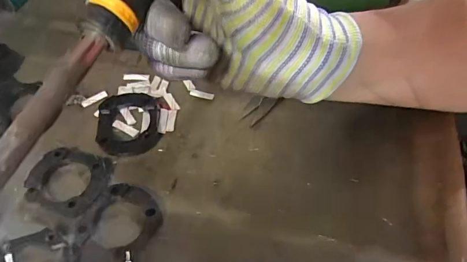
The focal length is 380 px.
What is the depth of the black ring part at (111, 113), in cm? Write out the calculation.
Opposite edges: (96, 135), (163, 135)
Actual span ≈ 5.7 cm
Span in the image = 163 - 96 = 67 px
Depth = focal length * actual span / span in the image = 380 * 5.7 / 67 = 32.3 cm
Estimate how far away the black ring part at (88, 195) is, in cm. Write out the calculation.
Opposite edges: (32, 167), (101, 192)
Actual span ≈ 5.6 cm
Span in the image = sqrt((101 - 32)^2 + (192 - 167)^2) = 73 px
Depth = focal length * actual span / span in the image = 380 * 5.6 / 73 = 29.2 cm
